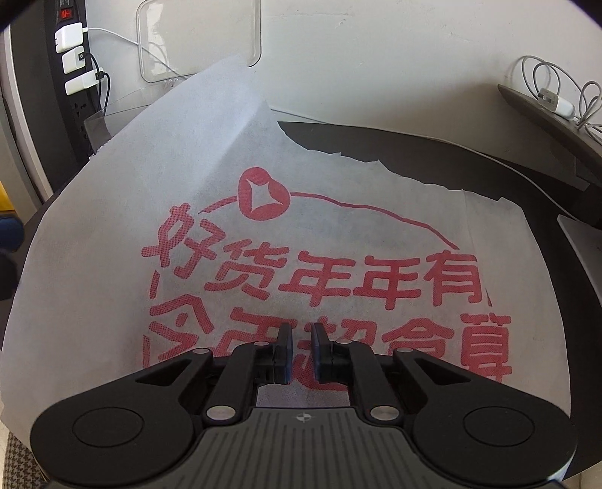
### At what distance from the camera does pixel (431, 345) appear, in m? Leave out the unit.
0.15

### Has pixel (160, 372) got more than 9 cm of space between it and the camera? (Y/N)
N.

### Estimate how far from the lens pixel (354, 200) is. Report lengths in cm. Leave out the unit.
23

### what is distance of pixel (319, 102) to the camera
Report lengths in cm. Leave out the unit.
41

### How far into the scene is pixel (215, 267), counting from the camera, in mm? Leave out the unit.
190

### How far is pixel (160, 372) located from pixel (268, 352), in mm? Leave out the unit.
40

